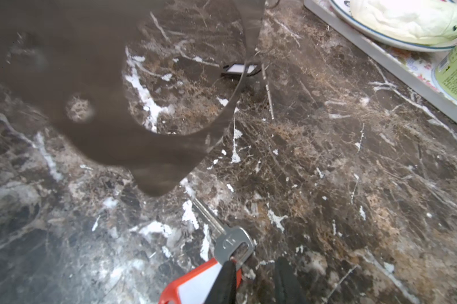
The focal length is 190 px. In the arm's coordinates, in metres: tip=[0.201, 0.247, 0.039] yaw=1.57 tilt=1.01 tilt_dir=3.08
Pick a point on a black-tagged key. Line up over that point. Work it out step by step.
Black-tagged key: at (239, 69)
Where the gripper would land: (248, 272)
Error right in the image ≈ -0.012 m
Error up in the image ≈ 0.175 m
Image right, in the arm's axes = (cos(yaw), sin(yaw)) = (cos(1.57), sin(1.57)) = (0.001, 1.000)
Image up, in the arm's axes = (-sin(yaw), cos(yaw)) = (-1.000, 0.001)
Move = error right × image right + error up × image up = -0.012 × (0.001, 1.000) + 0.175 × (-1.000, 0.001) = (-0.175, -0.012) m
Target = tip + move = (0.201, 0.247) + (-0.175, -0.012) = (0.026, 0.235) m
Length of the move = √((-0.175)² + (-0.012)²) = 0.175 m
Lined up to begin with (within 0.02 m)? 0.175 ≥ 0.02, so no
